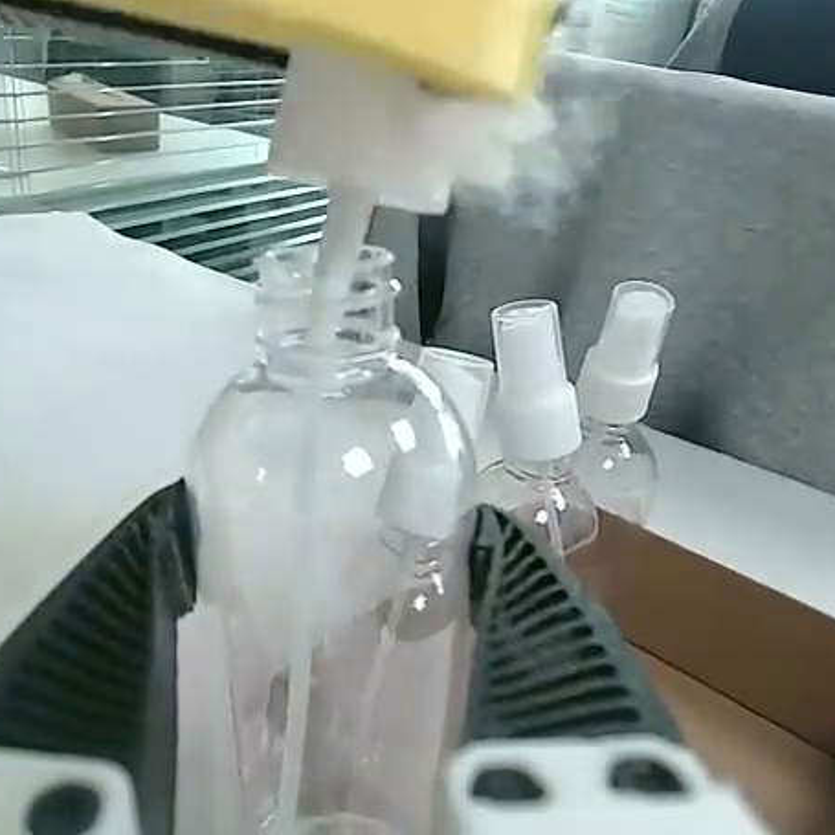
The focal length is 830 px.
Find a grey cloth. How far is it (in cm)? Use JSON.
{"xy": [760, 200], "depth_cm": 39.9}
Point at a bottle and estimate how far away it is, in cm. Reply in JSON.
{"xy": [533, 485], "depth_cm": 25.5}
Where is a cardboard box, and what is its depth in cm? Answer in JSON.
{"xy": [790, 698], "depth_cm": 27.9}
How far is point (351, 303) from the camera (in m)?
0.113
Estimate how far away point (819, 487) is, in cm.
44.4
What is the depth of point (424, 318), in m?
0.572
